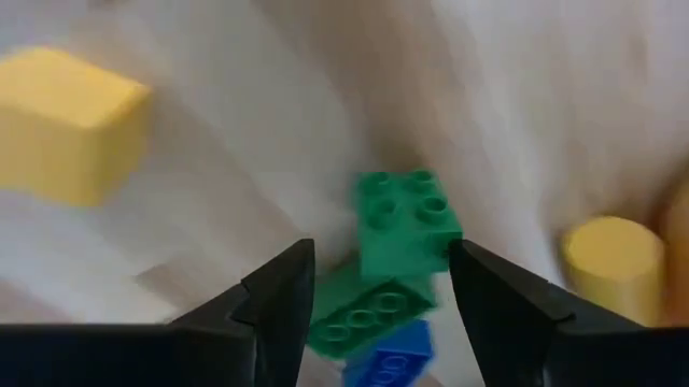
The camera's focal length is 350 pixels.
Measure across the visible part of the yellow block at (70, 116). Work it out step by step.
Physical size: about 4.4 cm
Edges: (56, 201), (80, 58)
Size in pixels = sqrt((80 - 56)^2 + (201 - 58)^2) = 145 px
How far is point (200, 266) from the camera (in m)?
0.17
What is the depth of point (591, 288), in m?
0.14
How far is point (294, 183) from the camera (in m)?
0.14
